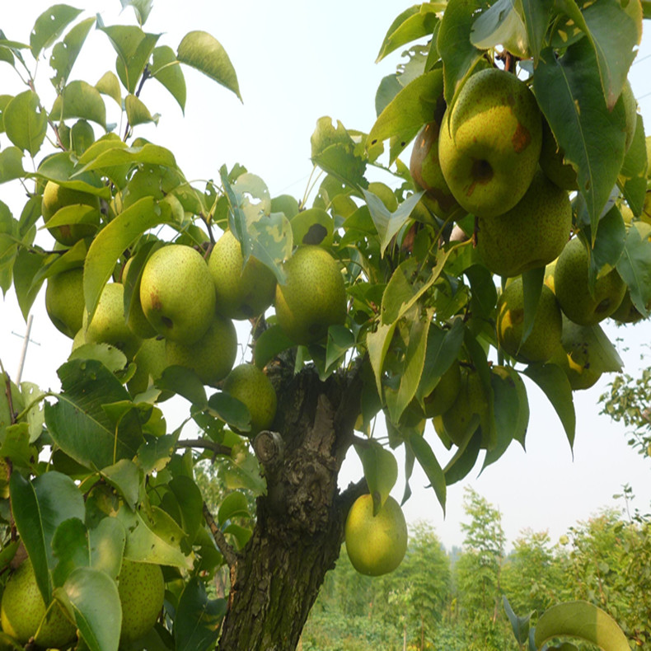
The green leaf at (583, 121) or the sunlit leaf at (208, 58), which one's closer? the green leaf
Where along the depth axis is the green pear at (491, 142), counting from the camera in centimeters? 53.4cm
The spot at pixel (263, 442) is how far from the camera in centimeters? 73.6cm
